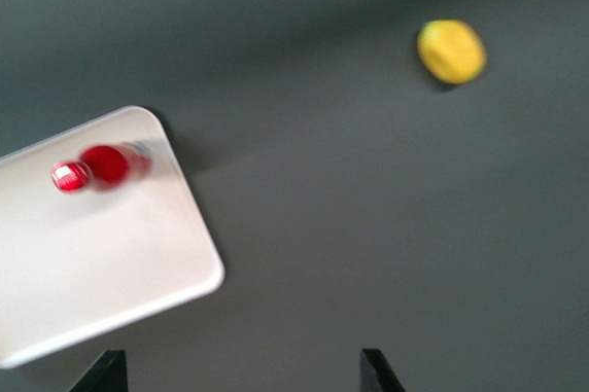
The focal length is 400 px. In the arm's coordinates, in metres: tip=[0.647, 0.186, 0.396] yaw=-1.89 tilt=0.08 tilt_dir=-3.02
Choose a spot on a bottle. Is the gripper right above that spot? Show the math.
Bottle: at (103, 166)
Where the gripper would land: (247, 203)
Error right in the picture ~ -0.135 m
Error up in the picture ~ 0.063 m
Picture right, in the arm's axes = (cos(yaw), sin(yaw)) = (cos(-1.89), sin(-1.89)) = (-0.314, -0.949)
Picture up, in the arm's axes = (-sin(yaw), cos(yaw)) = (0.949, -0.314)
Move = error right * picture right + error up * picture up = -0.135 * (-0.314, -0.949) + 0.063 * (0.949, -0.314) = (0.102, 0.108) m
Goal = tip + move = (0.647, 0.186) + (0.102, 0.108) = (0.749, 0.294) m
Length of the move = sqrt(0.102**2 + 0.108**2) = 0.149 m
Lined up (within 0.02 m)? 0.149 >= 0.02, so no
